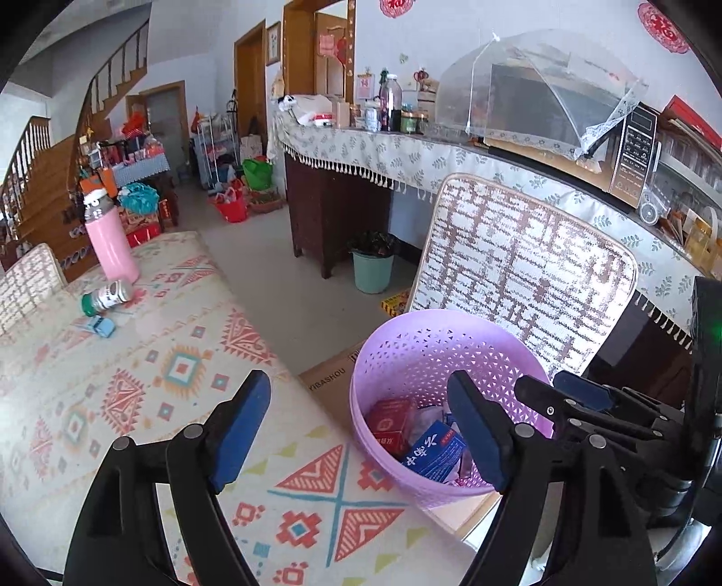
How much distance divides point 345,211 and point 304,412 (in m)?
1.392

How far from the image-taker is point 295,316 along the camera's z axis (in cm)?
142.5

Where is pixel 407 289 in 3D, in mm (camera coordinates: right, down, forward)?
(273, -62, 1581)

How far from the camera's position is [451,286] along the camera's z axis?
54.2 cm

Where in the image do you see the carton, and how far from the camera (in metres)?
(332,383), 0.525 metres

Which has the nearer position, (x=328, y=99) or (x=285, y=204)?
(x=328, y=99)

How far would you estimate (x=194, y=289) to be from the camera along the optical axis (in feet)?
1.213

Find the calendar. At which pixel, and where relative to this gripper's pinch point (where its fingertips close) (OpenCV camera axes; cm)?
[364, 84], offset (3.2, -139.0, 123.2)

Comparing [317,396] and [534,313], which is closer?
[534,313]

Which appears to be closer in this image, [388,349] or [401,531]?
[401,531]

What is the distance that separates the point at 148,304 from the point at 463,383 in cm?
43.9

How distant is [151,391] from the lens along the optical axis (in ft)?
0.758

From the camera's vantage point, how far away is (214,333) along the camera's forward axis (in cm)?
30.4

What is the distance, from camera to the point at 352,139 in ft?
3.200

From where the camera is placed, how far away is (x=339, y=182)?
4.437ft

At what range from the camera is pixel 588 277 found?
0.335m

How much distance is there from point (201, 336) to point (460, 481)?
0.388m

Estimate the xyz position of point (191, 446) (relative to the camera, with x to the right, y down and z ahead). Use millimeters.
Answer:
(-51, 45, 64)

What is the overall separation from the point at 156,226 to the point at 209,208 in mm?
851
